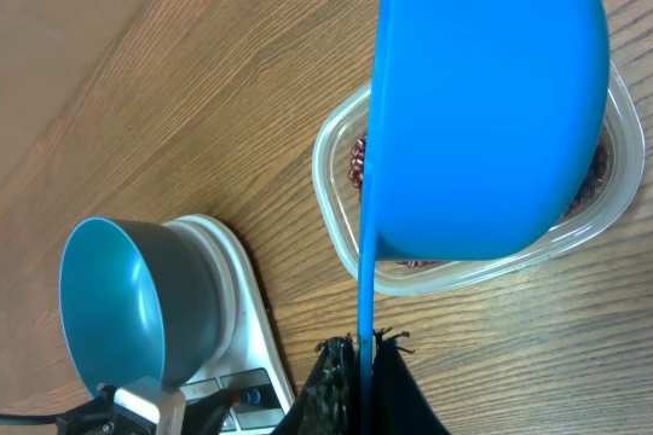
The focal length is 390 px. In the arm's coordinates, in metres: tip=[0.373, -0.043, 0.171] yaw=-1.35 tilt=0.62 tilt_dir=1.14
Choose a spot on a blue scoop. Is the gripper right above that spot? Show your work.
Blue scoop: at (532, 50)
Going straight down, the gripper lands at: (482, 277)
Gap right in the picture: about 0.035 m
Gap up in the picture: about 0.068 m
Picture right, in the arm's axes = (cos(yaw), sin(yaw)) = (cos(-1.35), sin(-1.35)) = (0.219, -0.976)
Picture up, in the arm's axes = (-sin(yaw), cos(yaw)) = (0.976, 0.219)
Move = gap right * picture right + gap up * picture up = 0.035 * (0.219, -0.976) + 0.068 * (0.976, 0.219) = (0.074, -0.019) m
Goal = tip + move = (0.373, -0.043) + (0.074, -0.019) = (0.447, -0.062) m
Length of the move = sqrt(0.074^2 + (-0.019)^2) = 0.076 m
Lined up (within 0.02 m)? 0.076 >= 0.02, so no
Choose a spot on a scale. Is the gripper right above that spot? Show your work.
Scale: at (244, 366)
Going straight down, the gripper lands at: (482, 277)
Gap right in the picture: about -0.226 m
Gap up in the picture: about -0.121 m
Picture right, in the arm's axes = (cos(yaw), sin(yaw)) = (cos(-1.35), sin(-1.35)) = (0.219, -0.976)
Picture up, in the arm's axes = (-sin(yaw), cos(yaw)) = (0.976, 0.219)
Move = gap right * picture right + gap up * picture up = -0.226 * (0.219, -0.976) + (-0.121) * (0.976, 0.219) = (-0.168, 0.194) m
Goal = tip + move = (0.373, -0.043) + (-0.168, 0.194) = (0.205, 0.151) m
Length of the move = sqrt((-0.168)^2 + 0.194^2) = 0.257 m
Lined up (within 0.02 m)? 0.257 >= 0.02, so no
